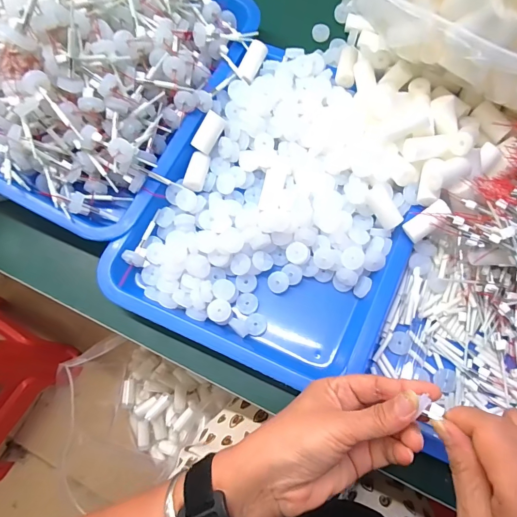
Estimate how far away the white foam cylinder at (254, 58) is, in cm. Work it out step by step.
Endpoints: (262, 42), (243, 79)
Actual size ≈ 4.6 cm
Apparent size = √((262 - 243)² + (79 - 42)²) = 42 px
Focal length ≈ 370 px
Depth = focal length · actual size / apparent size = 370 · 4.6 / 42 = 40.5 cm
